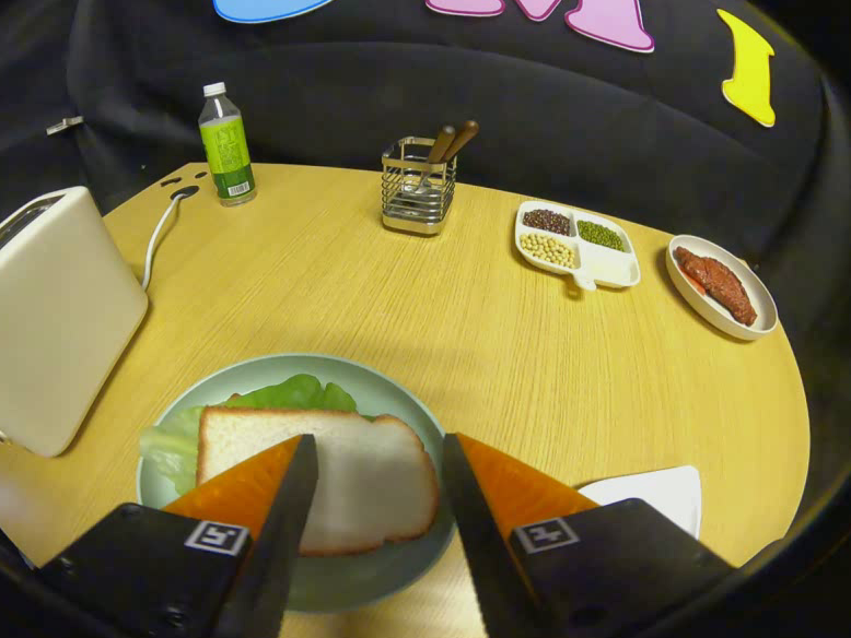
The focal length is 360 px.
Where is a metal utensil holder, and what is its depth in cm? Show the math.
Location: (412, 207)
Opposite edges: (382, 183), (454, 187)
Size in the image = sqrt((454 - 382)^2 + (187 - 183)^2) = 72 px
Actual size: about 8.5 cm
Depth = focal length * actual size / size in the image = 360 * 8.5 / 72 = 42.5 cm
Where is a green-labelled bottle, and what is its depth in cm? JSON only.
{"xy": [223, 127], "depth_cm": 39.5}
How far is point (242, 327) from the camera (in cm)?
30.1
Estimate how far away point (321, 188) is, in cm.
53.7
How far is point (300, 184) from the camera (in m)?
0.553
